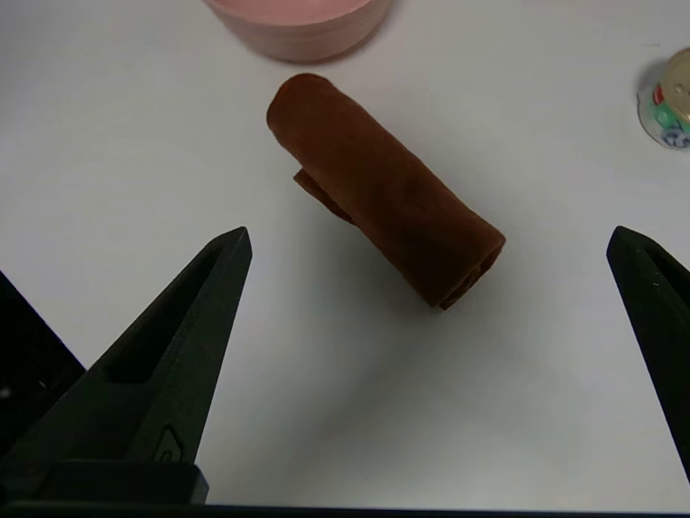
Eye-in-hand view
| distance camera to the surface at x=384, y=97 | 14.0 inches. |
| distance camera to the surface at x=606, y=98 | 13.6 inches. |
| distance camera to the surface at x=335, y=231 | 12.9 inches. |
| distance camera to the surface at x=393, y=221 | 10.9 inches. |
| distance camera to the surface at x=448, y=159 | 13.3 inches. |
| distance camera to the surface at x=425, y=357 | 11.9 inches. |
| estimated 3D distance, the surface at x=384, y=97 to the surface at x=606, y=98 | 6.8 inches. |
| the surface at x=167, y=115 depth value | 14.2 inches. |
